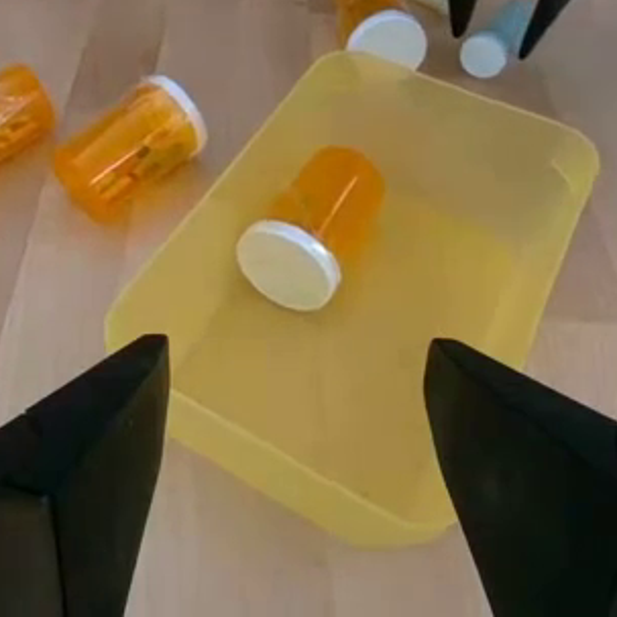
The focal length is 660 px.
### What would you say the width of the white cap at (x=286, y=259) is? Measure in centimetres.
4.5

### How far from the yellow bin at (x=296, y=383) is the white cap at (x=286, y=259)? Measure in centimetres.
5.2

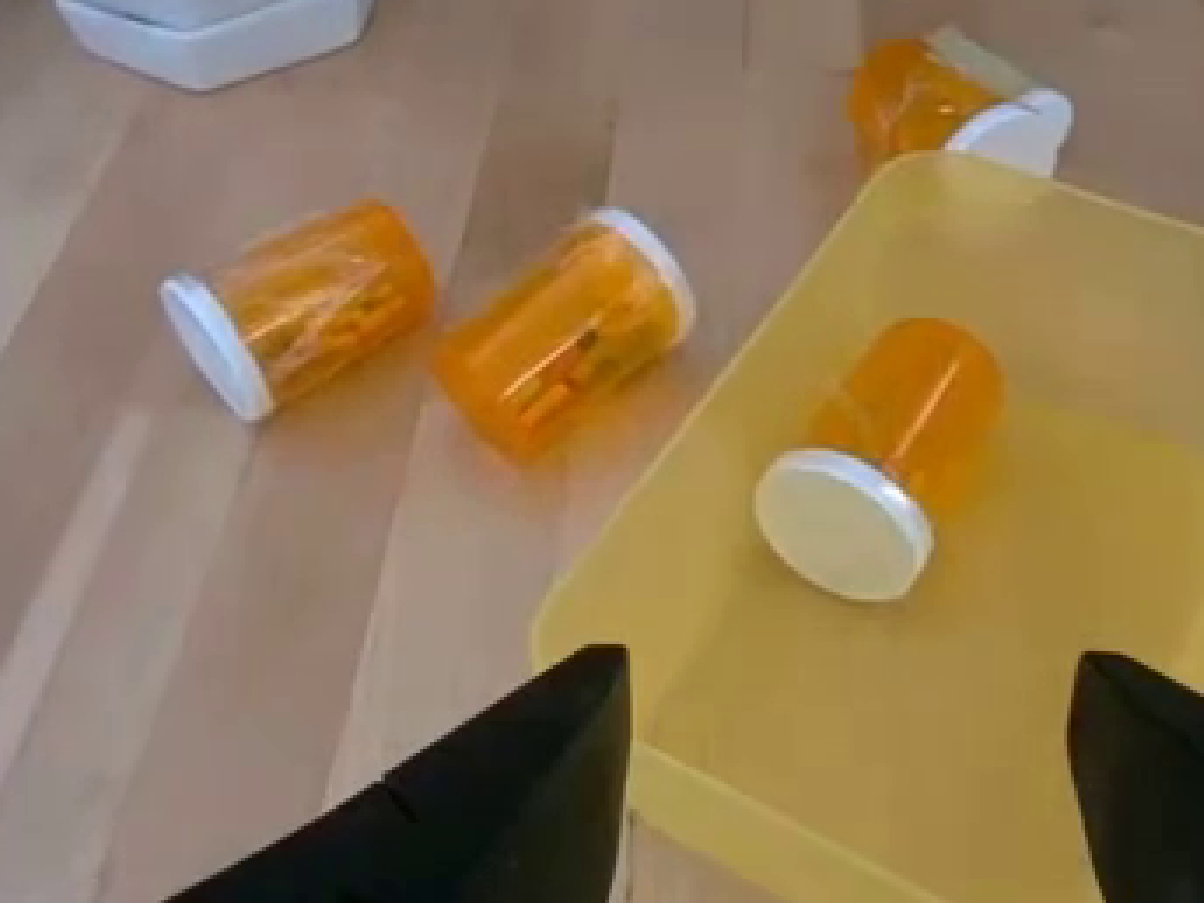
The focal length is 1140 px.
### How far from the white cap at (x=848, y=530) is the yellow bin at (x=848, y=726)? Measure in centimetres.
4.8

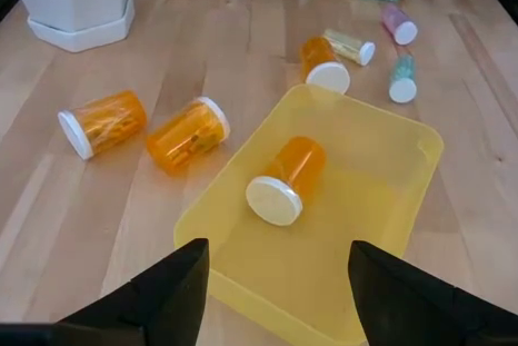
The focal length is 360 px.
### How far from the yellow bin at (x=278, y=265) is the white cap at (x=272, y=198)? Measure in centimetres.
5.2

